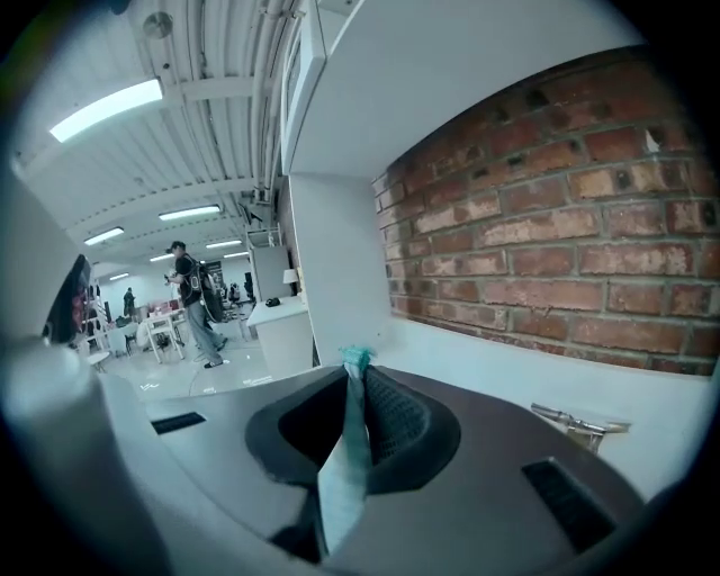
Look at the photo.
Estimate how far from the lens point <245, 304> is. 320.8 cm
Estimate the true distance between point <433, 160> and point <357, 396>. 48.4 cm
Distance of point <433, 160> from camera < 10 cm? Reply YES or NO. NO
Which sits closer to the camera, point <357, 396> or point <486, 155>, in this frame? point <357, 396>
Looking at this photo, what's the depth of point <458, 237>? 34.4 cm
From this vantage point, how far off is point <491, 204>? 26.4 cm
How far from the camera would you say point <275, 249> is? 235.9 cm
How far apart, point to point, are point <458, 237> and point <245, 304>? 393.7 cm
